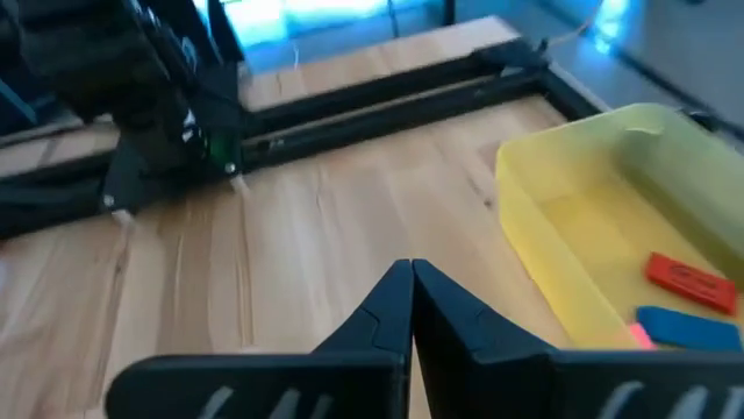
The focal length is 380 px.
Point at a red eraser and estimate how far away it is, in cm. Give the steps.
Pixel: (692, 279)
Opposite edges: (685, 298), (697, 267)
Span in the image = sqrt((697 - 685)**2 + (298 - 267)**2) = 33 px
True span ~ 2.2 cm
Distance from the camera = focal length * true span / span in the image = 380 * 2.2 / 33 = 25.3 cm
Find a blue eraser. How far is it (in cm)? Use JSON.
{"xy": [686, 329], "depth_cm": 21.8}
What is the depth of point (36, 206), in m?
0.336
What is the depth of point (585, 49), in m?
2.067
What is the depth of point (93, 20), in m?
0.246
